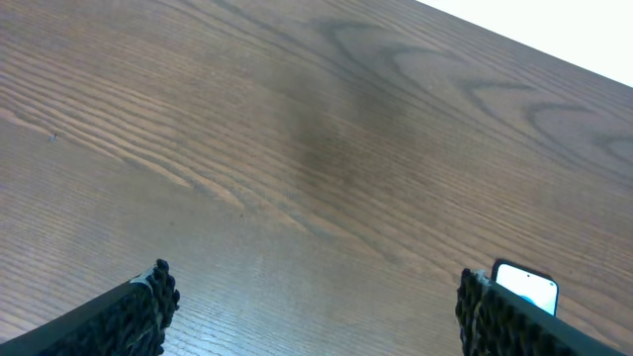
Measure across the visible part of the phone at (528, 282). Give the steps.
Real size ~ 7.7 cm
Edge pixels: (495, 263), (557, 299)
Apparent size = sqrt((557 - 495)**2 + (299 - 263)**2) = 72 px
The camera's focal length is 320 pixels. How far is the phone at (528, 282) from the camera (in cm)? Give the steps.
Distance from the camera = focal length * real size / apparent size = 320 * 7.7 / 72 = 34.2 cm
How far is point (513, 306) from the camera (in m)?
0.077
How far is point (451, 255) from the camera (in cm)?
36.1
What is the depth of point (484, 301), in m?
0.090
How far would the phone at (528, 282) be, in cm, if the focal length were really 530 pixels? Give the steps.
Distance from the camera = focal length * real size / apparent size = 530 * 7.7 / 72 = 56.7 cm
